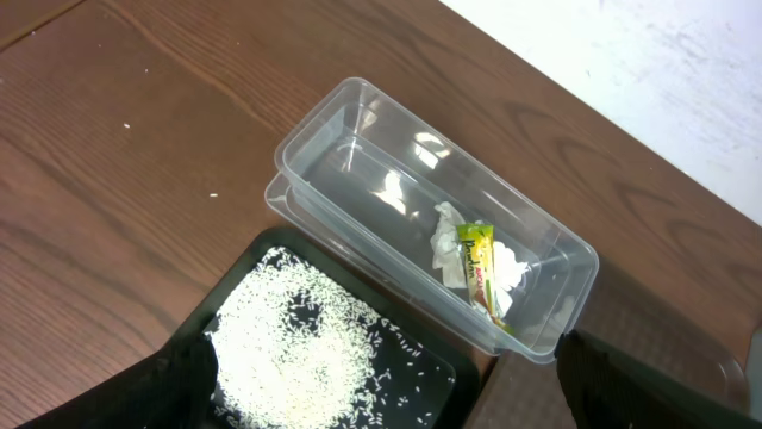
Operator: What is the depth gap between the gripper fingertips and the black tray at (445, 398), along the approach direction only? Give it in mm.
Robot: approx. 211 millimeters
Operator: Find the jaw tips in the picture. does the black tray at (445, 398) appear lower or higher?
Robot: lower
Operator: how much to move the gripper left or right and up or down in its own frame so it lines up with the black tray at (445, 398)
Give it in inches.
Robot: right: 2.6 inches / down: 11.1 inches
